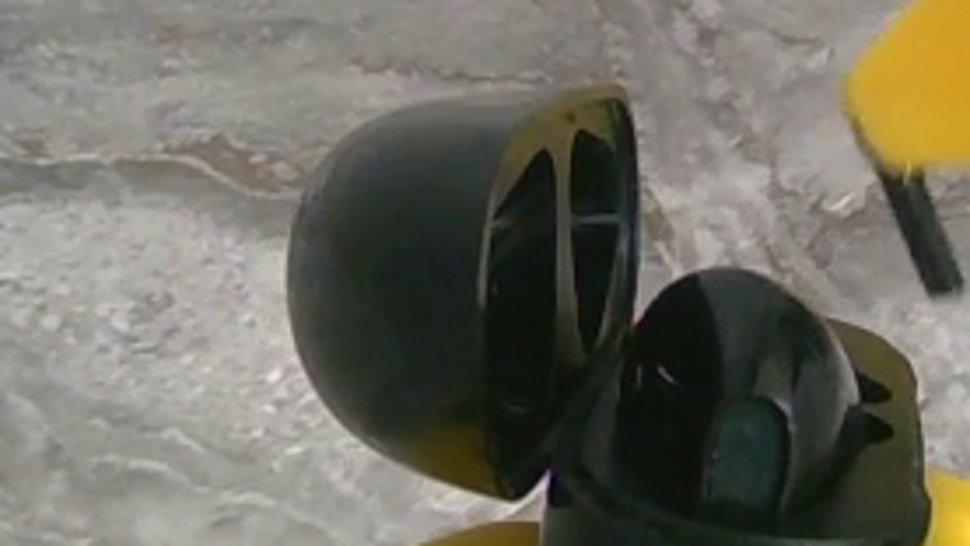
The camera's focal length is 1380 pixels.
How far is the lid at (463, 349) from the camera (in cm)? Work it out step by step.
Physical span ≈ 2.1 cm
Endpoints: (463, 99), (463, 488)
Span in the image = 488 − 99 = 389 px
Depth = focal length × physical span ÷ span in the image = 1380 × 2.1 ÷ 389 = 7.4 cm
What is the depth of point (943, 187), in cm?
41.3
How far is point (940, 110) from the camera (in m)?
0.170
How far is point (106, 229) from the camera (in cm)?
29.9
